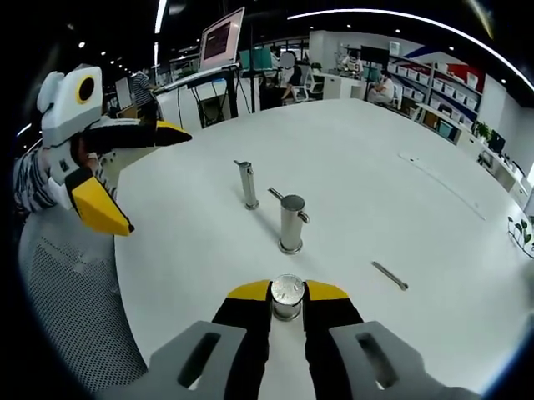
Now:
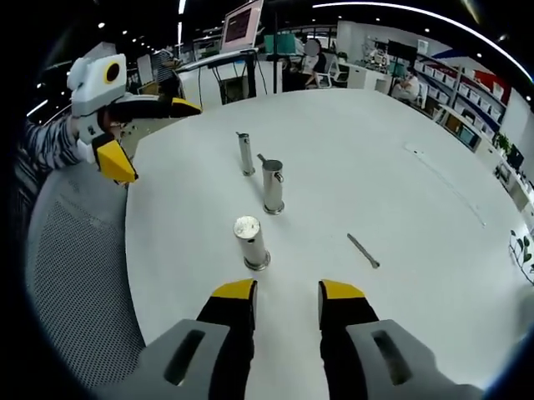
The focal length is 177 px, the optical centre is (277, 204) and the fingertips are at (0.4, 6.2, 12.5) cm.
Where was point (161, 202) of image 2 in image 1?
[157, 249]
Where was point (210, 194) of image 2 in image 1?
[213, 236]
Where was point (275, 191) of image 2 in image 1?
[295, 230]
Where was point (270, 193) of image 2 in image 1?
[289, 233]
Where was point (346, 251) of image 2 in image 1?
[373, 278]
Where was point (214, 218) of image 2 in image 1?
[224, 266]
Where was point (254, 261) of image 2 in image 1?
[287, 314]
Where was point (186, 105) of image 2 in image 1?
[173, 129]
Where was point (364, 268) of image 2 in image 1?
[393, 293]
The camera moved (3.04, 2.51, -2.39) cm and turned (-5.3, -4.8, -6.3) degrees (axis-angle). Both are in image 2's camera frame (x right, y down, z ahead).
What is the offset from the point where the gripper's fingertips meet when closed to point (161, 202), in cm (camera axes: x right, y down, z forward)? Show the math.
Match in image 1: (157, 249)
Lens distortion: too large to triangulate
Estimated depth ≈ 22.2 cm
Right of the camera ≈ -17.2 cm
Down from the camera ≈ -0.2 cm
From the fingertips = (right, down, depth) - fingertips = (-17.2, -0.2, 22.2) - (0.4, 6.2, 12.5) = (-17.6, -6.4, 9.7) cm
Between the fingers? no
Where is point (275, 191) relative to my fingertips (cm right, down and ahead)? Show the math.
Match in image 1: (295, 230)
Lens distortion: small
Without the rotation = (295, 230) rotated by (5.3, 4.8, 6.3) degrees = (308, 216)
Disparity in x = 308 - 275 = 33 px
Pixels from centre = 308 - 277 = 31 px
Depth = (focal length * move right - pixels from centre * move ahead) / disparity = (177 * 3.04 - 31 * (-2.39)) / 33 = (538.08 - (-74.09)) / 33 = 612.17 / 33 = 18.6 cm
Right of the camera = (x - centre x) * depth / focal length = (275 - 277) * 18.6 / 177 = -0.2 cm
Down from the camera = (y - centre y) * depth / focal length = (191 - 204) * 18.6 / 177 = -1.4 cm
From the fingertips = (right, down, depth) - fingertips = (-0.2, -1.4, 18.6) - (0.4, 6.2, 12.5) = (-0.6, -7.6, 6.1) cm
Between the fingers? no
